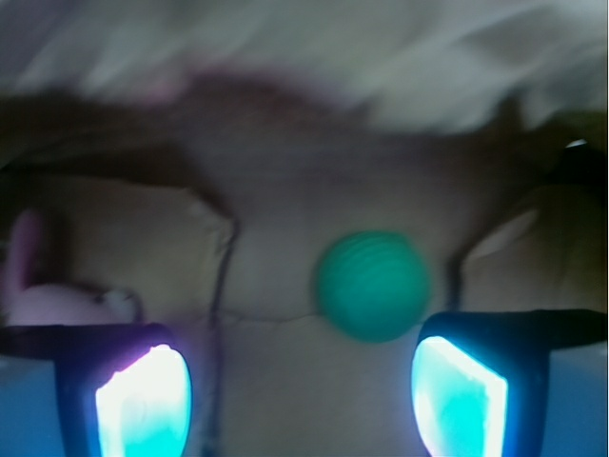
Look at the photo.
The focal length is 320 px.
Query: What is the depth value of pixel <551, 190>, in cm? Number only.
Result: 12.7
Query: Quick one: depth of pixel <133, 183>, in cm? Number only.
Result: 13.0
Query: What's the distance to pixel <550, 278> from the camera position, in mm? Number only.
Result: 130
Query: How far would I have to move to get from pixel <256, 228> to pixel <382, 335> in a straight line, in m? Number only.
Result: 0.071
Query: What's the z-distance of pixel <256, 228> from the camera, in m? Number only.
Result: 0.135
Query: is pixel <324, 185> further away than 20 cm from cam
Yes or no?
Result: No.
